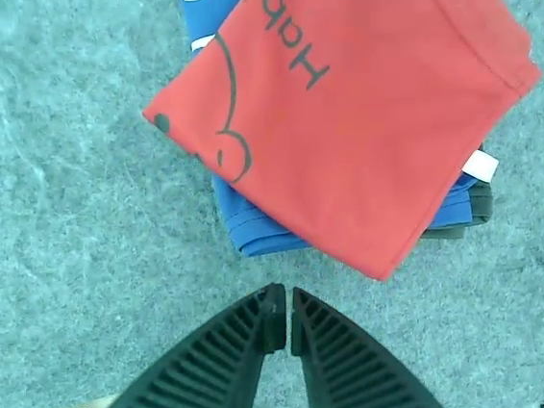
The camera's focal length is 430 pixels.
**What's the actual width across the small white tag at [482, 165] in m? Format: JSON**
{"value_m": 0.016}

**how far the small white tag at [482, 165] from the red shirt at [342, 111]
(in m) Format: JSON**
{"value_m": 0.080}

**Depth reading at the small white tag at [482, 165] in m? Format: JSON**
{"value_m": 0.232}

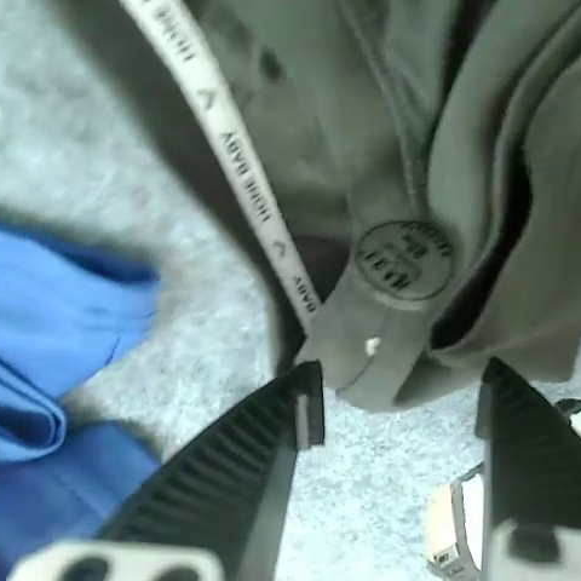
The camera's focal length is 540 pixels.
**What's the actual width across the round label in m? Format: JSON**
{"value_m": 0.024}

**Depth reading at the round label in m? Format: JSON**
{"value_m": 0.141}

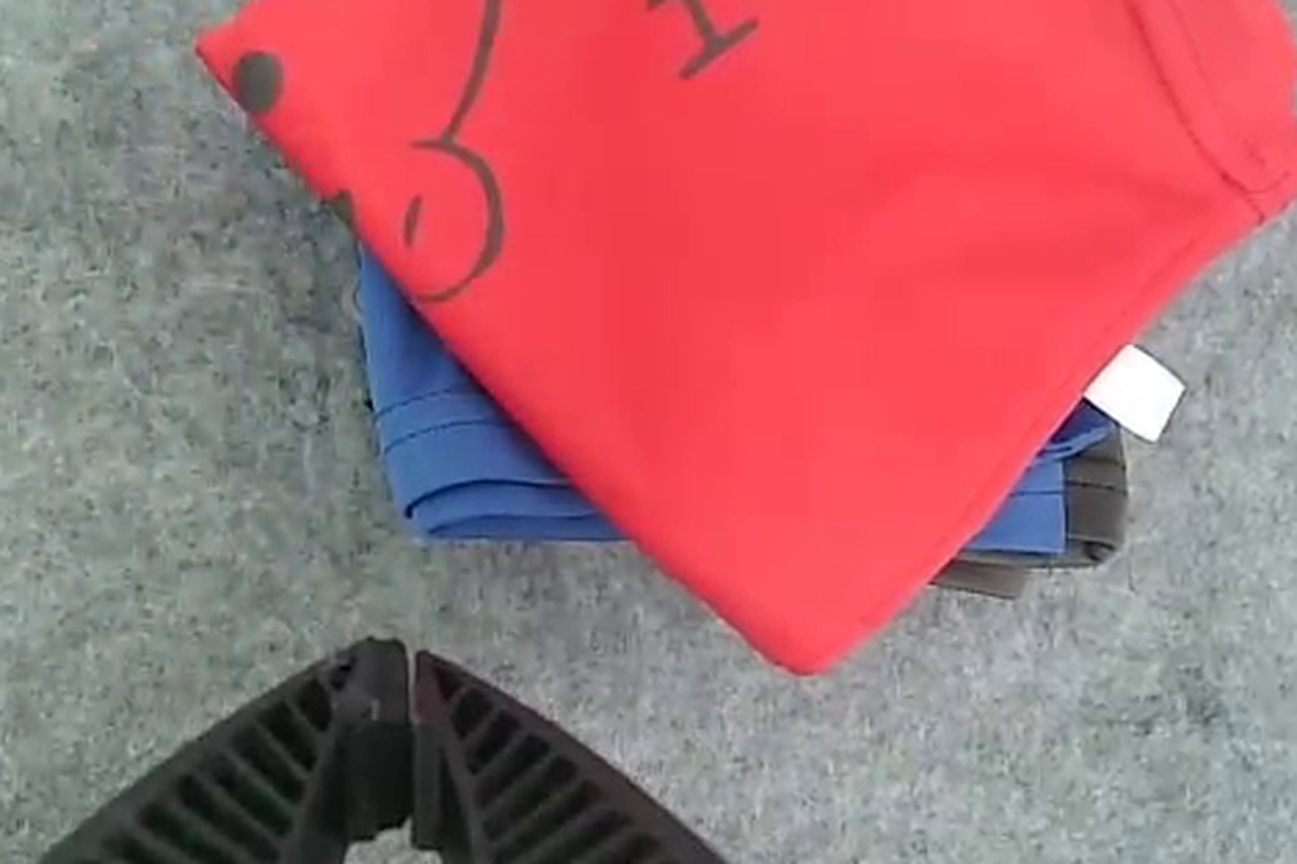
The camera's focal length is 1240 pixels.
**Depth reading at the small white tag at [1138, 387] in m? Format: JSON**
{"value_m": 0.230}

